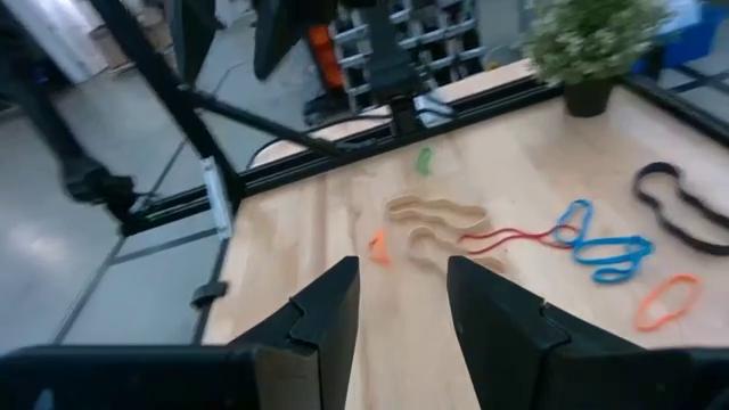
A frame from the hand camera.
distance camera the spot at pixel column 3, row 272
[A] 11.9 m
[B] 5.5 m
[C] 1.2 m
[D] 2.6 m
[D] 2.6 m

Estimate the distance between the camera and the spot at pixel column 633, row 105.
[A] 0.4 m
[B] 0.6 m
[B] 0.6 m

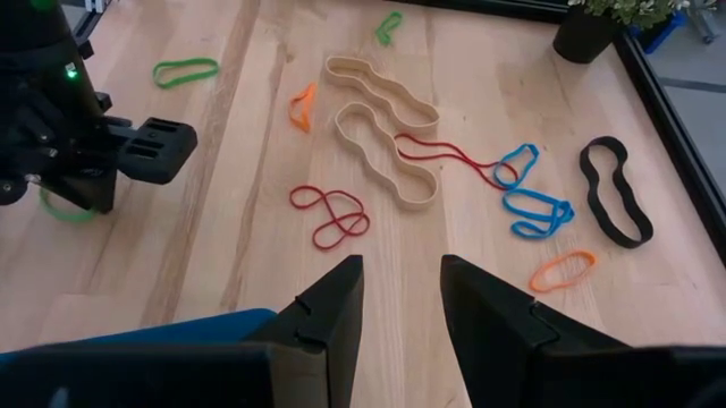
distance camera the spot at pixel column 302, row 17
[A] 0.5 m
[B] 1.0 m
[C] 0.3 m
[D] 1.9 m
[A] 0.5 m

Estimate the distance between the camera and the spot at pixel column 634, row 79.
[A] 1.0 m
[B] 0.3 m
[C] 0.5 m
[C] 0.5 m

